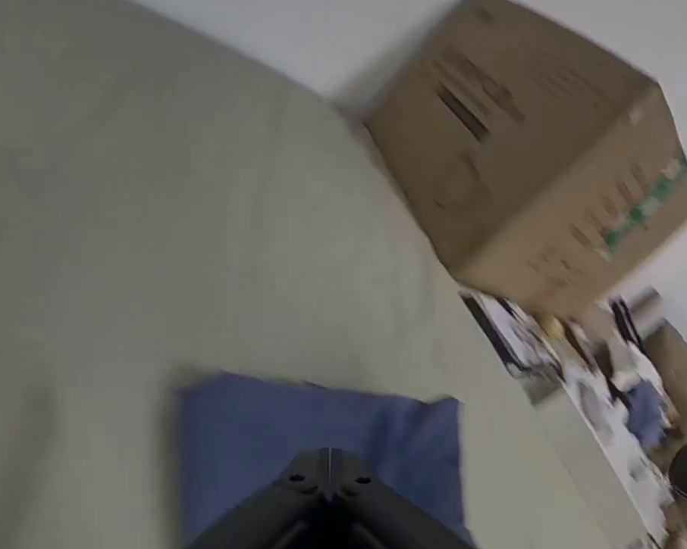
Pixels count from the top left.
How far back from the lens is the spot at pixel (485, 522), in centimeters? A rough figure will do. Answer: Looks like 37 cm.
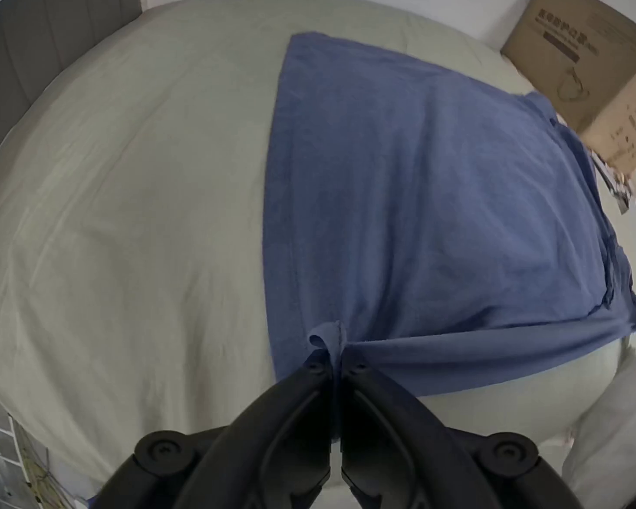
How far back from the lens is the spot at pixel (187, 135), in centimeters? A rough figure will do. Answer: Looks like 19 cm.
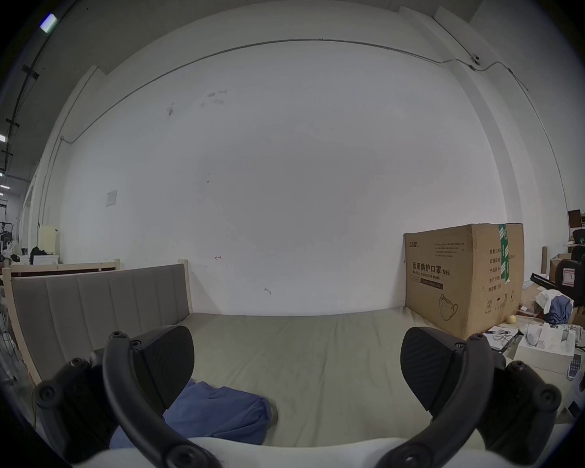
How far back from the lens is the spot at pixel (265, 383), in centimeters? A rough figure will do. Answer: Looks like 46 cm.
